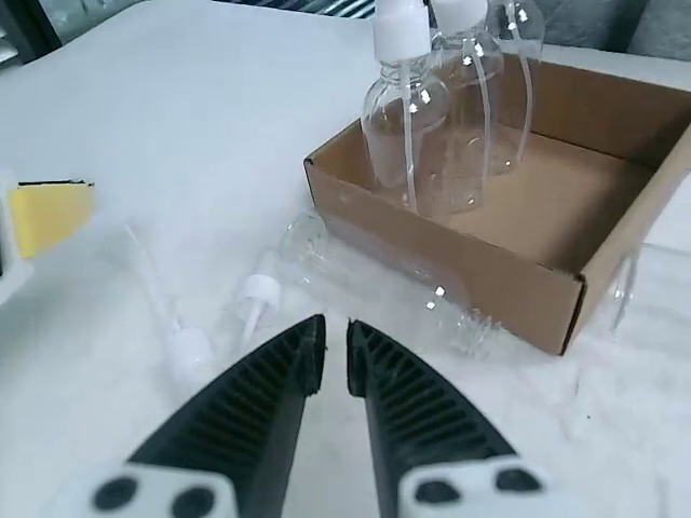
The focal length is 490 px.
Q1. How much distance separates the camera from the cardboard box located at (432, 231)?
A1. About 8.7 inches

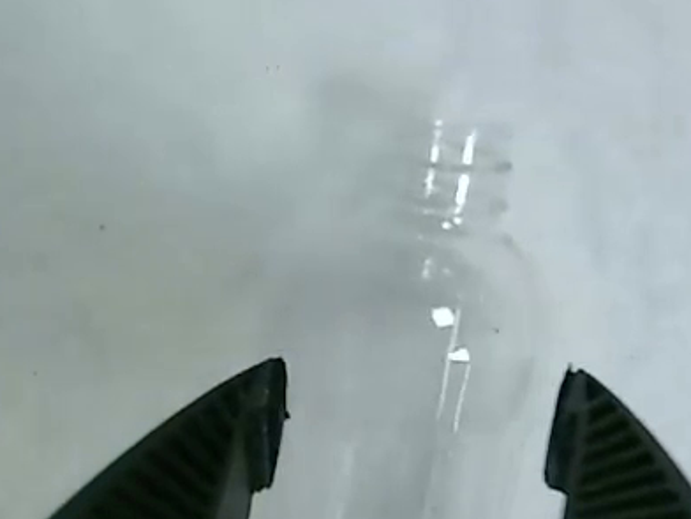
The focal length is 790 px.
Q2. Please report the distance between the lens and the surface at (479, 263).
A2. About 6.1 inches

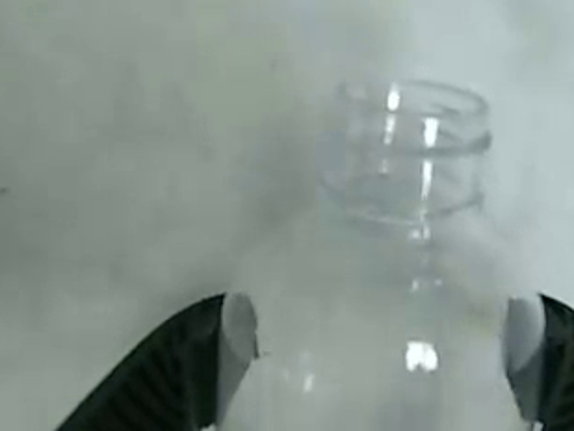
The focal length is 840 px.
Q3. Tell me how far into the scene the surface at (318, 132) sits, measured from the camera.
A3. About 4.9 inches

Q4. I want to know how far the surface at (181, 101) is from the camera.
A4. About 5.0 inches

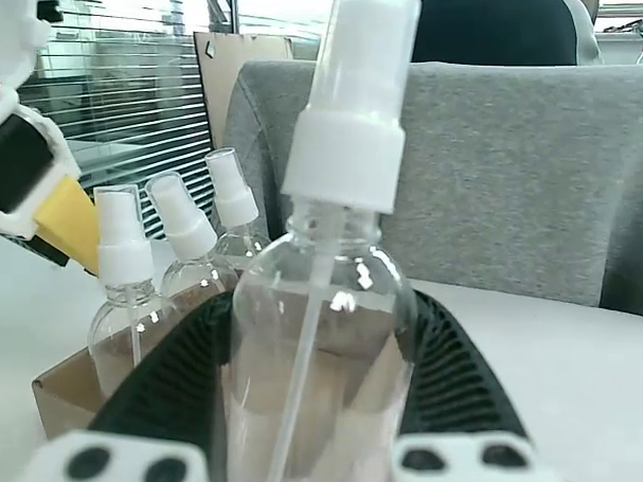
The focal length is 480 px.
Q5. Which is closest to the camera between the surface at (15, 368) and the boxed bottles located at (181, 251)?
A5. The boxed bottles located at (181, 251)

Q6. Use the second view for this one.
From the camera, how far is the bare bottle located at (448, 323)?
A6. About 6.2 inches

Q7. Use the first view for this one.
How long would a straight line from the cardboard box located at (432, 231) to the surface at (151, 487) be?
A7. About 6.6 inches

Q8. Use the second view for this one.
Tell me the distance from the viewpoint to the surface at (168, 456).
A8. About 4.3 inches

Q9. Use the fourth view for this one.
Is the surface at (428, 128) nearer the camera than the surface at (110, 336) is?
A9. No

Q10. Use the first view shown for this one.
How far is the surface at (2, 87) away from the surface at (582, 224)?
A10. About 22.3 inches

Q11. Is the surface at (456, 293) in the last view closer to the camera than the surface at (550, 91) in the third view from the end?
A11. No

